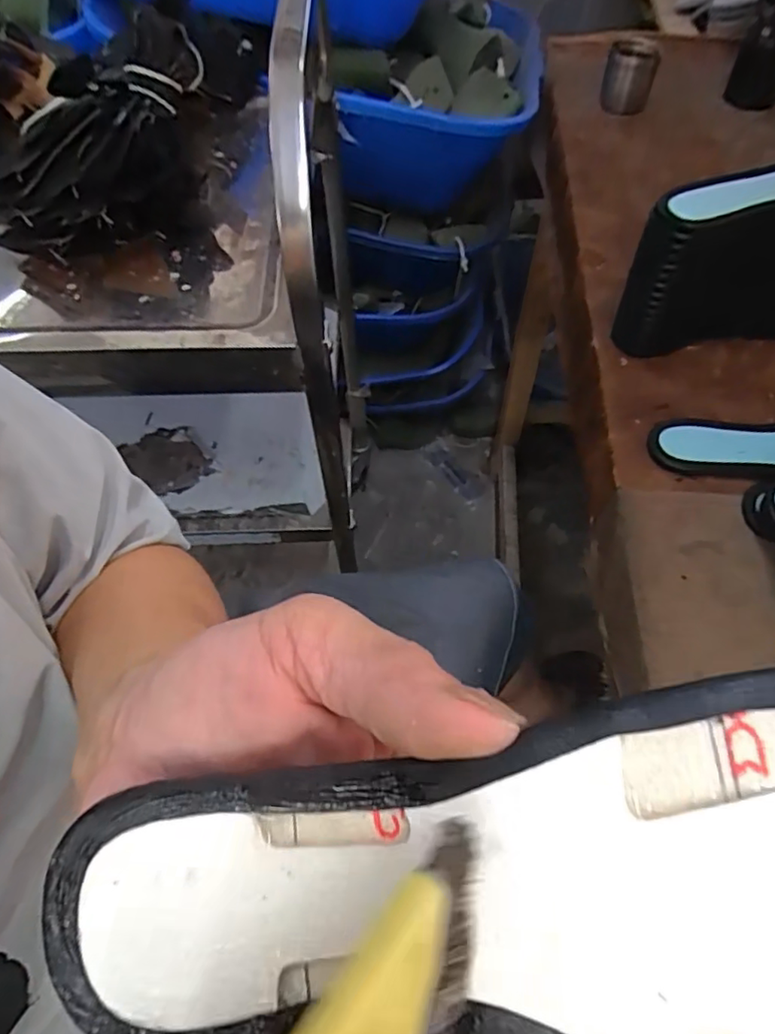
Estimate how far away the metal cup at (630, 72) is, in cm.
72.9
